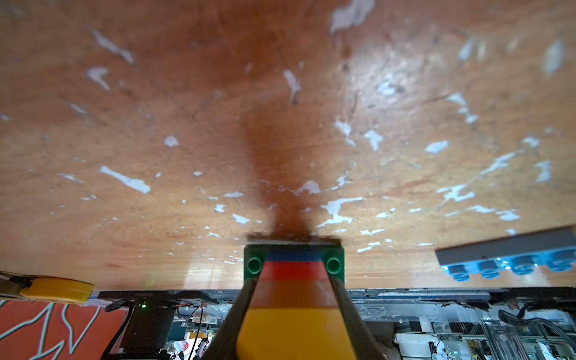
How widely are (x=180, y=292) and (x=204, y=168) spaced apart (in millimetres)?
356

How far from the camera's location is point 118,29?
0.145 ft

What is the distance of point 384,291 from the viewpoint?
26.6 centimetres

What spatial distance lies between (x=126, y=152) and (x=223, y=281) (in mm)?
206

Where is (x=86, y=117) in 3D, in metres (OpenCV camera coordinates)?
(-0.064, -0.017, 0.063)

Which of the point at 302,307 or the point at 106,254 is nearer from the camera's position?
the point at 302,307

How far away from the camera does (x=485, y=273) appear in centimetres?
13.1

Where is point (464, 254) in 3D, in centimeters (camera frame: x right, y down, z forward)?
(11.2, 4.8, 13.0)

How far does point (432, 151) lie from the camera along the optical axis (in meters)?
0.07

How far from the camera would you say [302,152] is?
0.233 feet

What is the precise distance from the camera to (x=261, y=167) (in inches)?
3.07

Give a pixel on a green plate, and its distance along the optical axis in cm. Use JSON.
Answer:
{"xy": [254, 265], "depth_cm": 13.0}

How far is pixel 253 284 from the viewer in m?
0.09

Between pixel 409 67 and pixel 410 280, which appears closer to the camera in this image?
pixel 409 67

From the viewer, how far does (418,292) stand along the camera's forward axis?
0.874ft

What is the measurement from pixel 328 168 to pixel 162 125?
5.8 cm

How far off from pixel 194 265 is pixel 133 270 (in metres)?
0.08

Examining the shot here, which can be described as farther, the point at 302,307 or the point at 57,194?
the point at 57,194
